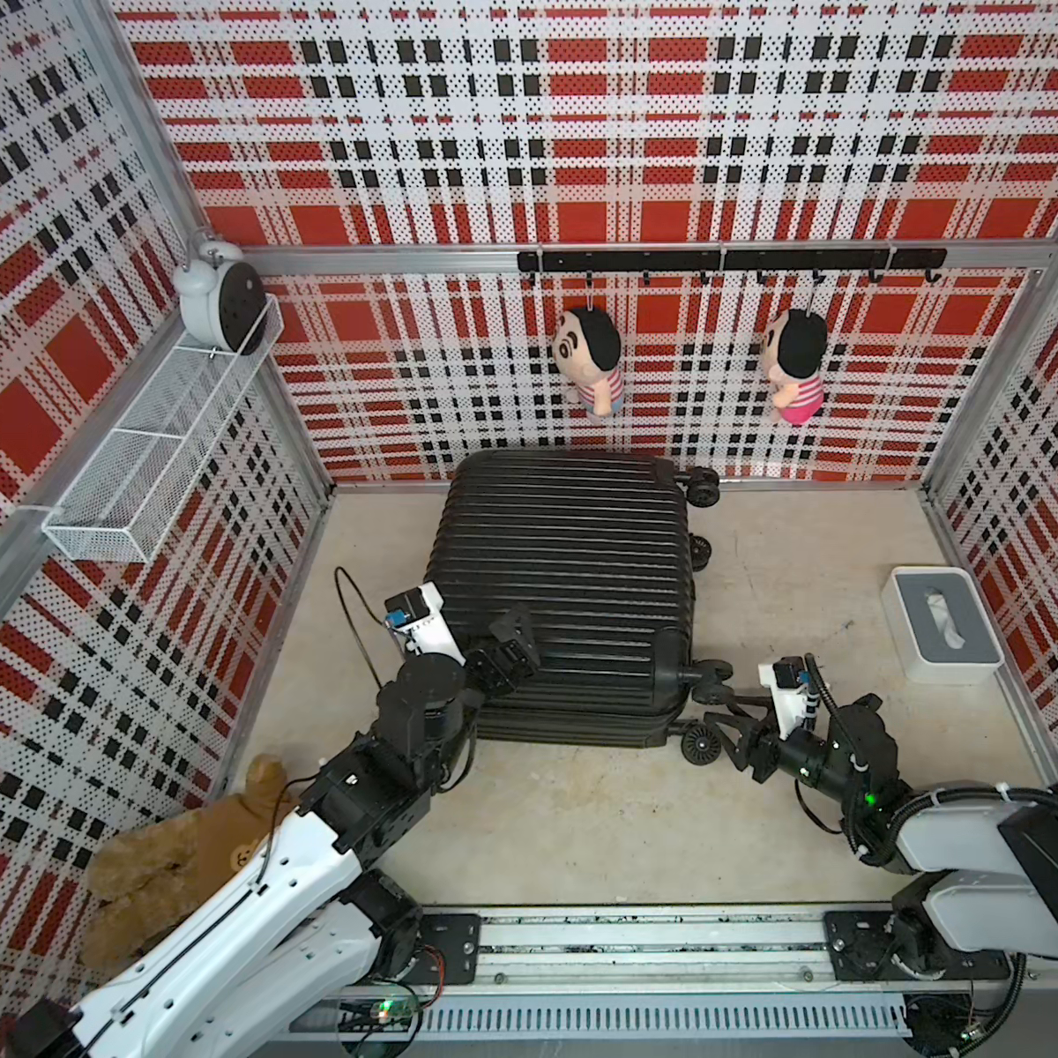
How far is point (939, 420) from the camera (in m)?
1.18
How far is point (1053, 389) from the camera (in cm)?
95.8
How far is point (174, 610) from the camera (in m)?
0.86
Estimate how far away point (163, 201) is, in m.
0.83
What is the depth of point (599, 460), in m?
0.99
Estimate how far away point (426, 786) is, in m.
0.55
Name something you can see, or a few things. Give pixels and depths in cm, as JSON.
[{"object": "aluminium base rail", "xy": [480, 979], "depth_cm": 74.7}, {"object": "plush doll blue shorts", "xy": [589, 343], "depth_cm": 92.5}, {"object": "white wire mesh shelf", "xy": [122, 507], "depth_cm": 69.7}, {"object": "white round alarm clock", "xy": [224, 302], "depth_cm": 79.4}, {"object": "plush doll pink outfit", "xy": [795, 345], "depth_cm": 95.7}, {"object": "white tissue box", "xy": [943, 631], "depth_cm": 96.5}]
